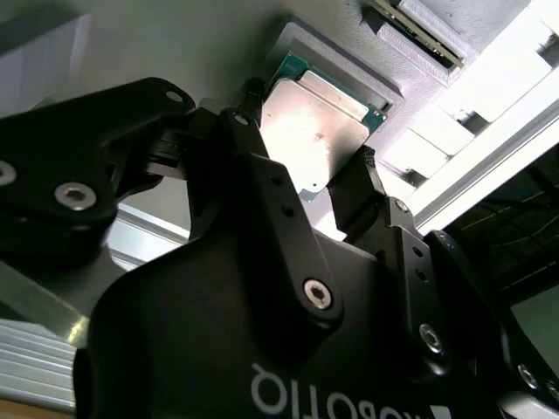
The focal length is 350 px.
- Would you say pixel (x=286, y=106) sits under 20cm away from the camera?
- Yes
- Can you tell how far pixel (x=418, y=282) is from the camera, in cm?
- Approximately 9.1cm
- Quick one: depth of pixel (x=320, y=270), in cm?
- Approximately 7.5cm
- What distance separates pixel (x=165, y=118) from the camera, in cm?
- Approximately 10.1cm
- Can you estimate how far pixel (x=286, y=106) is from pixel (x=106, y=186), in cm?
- Approximately 8.8cm
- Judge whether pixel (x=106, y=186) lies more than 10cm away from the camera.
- No
